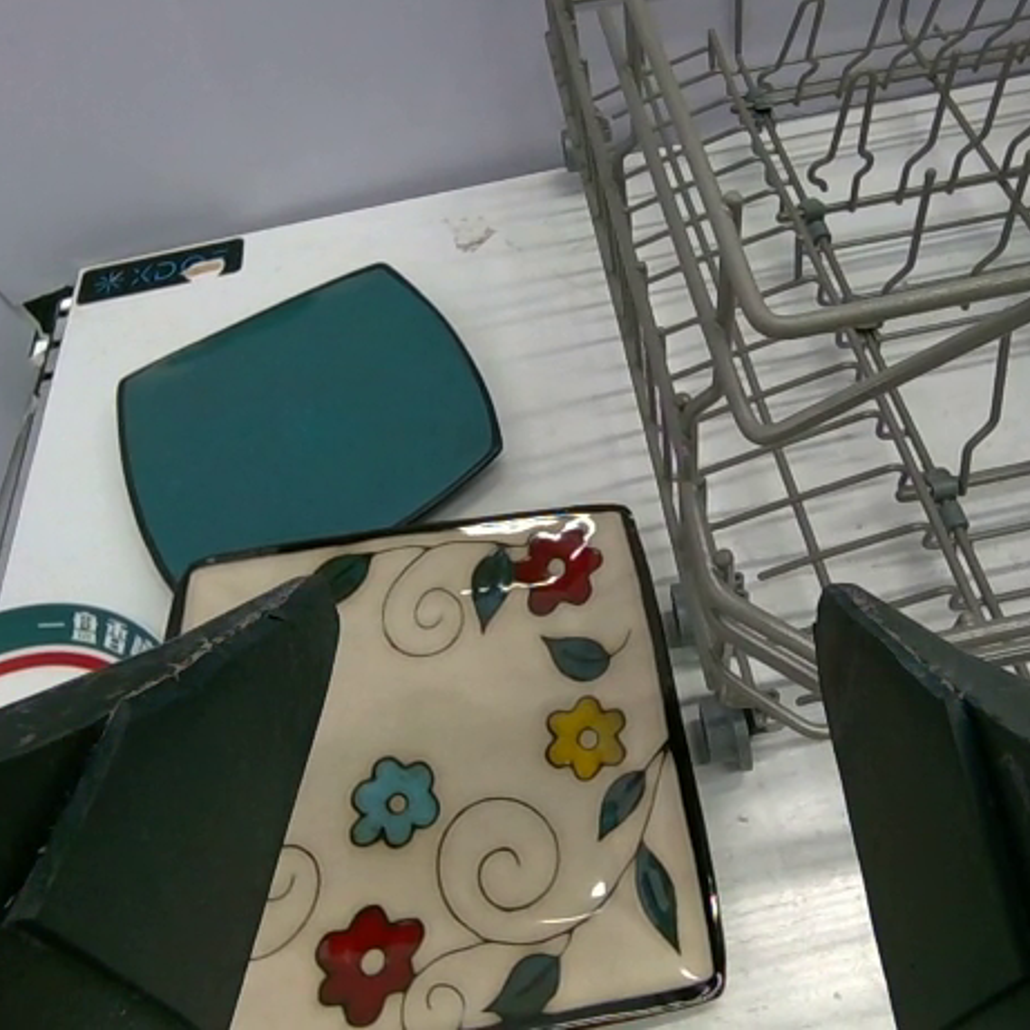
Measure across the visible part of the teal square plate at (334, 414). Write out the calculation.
Physical size ≈ 18.6 cm
Edges: (130, 500), (469, 360)
Size in pixels = sqrt((469 - 130)^2 + (500 - 360)^2) = 367 px
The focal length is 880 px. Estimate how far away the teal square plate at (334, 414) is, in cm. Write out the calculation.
Depth = focal length * physical size / size in pixels = 880 * 18.6 / 367 = 44.6 cm
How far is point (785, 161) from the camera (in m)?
0.510
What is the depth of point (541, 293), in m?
0.518
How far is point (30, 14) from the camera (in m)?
0.457
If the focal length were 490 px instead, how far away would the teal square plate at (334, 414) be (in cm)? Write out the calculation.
Depth = focal length * physical size / size in pixels = 490 * 18.6 / 367 = 24.8 cm
